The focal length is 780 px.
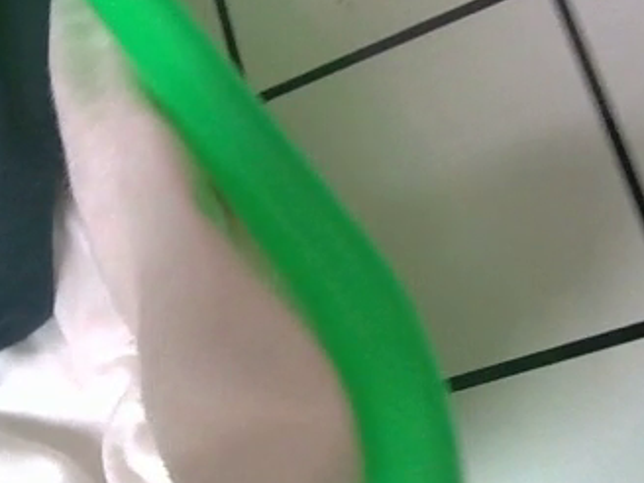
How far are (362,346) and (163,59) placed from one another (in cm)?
6.7

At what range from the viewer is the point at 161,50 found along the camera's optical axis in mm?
149

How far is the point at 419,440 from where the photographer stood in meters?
0.127

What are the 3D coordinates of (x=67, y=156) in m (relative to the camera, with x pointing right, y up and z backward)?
(-0.056, 0.019, -0.170)

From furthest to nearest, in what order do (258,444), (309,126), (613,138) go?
(309,126) > (613,138) > (258,444)

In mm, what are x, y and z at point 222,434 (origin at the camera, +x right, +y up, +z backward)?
(-16, -31, -129)

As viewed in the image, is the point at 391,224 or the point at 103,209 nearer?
the point at 103,209

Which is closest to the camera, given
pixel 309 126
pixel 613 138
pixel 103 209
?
pixel 103 209

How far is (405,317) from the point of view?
0.130 m

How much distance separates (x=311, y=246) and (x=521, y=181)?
0.096 meters

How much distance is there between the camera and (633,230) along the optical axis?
0.650 ft

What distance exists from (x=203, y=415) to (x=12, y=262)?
8.8cm

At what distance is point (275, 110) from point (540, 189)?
85mm

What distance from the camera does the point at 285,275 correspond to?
139 millimetres

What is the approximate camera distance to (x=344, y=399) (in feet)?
0.433

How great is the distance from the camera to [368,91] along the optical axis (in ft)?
0.753

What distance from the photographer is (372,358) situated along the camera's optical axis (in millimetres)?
130

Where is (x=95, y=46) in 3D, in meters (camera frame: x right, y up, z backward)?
(-0.050, 0.043, -0.171)

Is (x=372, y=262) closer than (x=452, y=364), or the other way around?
(x=372, y=262)

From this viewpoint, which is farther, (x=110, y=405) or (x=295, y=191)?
(x=110, y=405)

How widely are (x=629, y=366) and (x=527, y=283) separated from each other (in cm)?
3.2

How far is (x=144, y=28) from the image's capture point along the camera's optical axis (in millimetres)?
151

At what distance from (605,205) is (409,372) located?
0.100 meters
